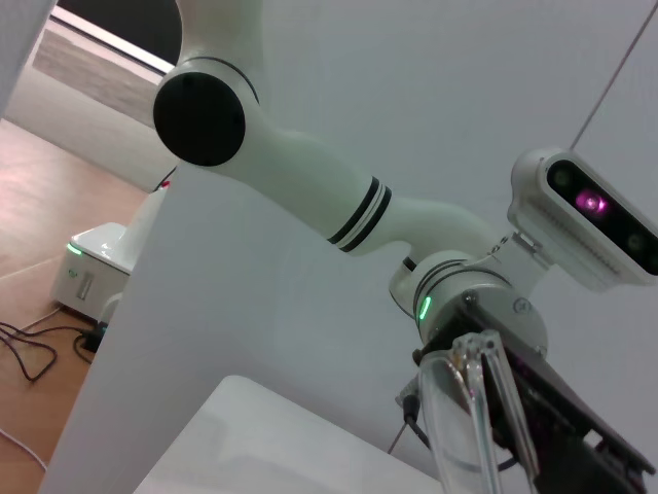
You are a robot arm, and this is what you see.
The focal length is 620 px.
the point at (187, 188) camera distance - 72.2 centimetres
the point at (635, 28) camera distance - 65.1 centimetres
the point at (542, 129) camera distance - 67.9 centimetres
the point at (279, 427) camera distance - 68.5 centimetres
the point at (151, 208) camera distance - 206.5 centimetres
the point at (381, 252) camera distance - 71.7 centimetres
